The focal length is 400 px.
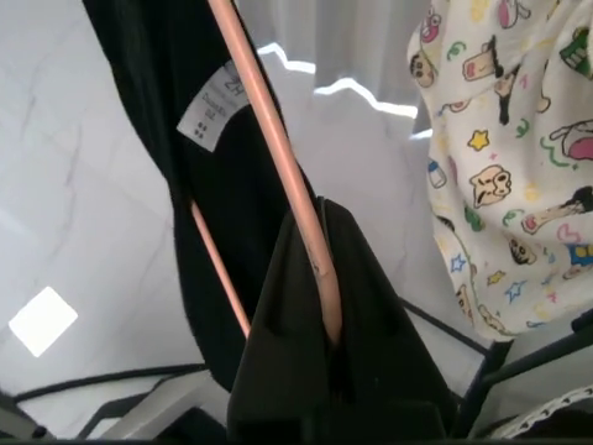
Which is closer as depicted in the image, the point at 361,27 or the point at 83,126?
the point at 361,27

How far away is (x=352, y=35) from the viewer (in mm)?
1231

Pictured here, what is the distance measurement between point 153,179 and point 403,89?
0.877 m

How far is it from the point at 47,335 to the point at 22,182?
55.6 centimetres

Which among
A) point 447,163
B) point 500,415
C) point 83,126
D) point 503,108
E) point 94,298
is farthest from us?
point 83,126

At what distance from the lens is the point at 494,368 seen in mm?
973

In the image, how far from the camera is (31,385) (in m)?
1.012

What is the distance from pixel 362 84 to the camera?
4.645 feet

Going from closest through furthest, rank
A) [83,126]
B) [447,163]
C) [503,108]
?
[503,108]
[447,163]
[83,126]

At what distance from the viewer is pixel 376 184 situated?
4.137 ft

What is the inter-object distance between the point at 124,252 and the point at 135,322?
0.220m

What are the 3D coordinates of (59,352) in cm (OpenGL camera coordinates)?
(-64.1, -35.4, -104.4)

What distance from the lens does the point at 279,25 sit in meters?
1.311

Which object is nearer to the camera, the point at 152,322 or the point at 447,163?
the point at 447,163

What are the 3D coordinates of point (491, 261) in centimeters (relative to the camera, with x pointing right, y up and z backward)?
(23.6, -4.7, -48.7)

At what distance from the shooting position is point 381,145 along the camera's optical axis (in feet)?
4.352

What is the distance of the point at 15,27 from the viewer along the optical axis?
1.662 meters

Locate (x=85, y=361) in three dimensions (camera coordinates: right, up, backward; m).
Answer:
(-0.561, -0.371, -1.031)

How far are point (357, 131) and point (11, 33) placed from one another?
1.548 meters

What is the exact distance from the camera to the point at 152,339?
104.9cm

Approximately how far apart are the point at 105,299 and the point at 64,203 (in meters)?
0.381

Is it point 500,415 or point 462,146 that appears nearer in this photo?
point 462,146

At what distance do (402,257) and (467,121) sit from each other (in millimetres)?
733
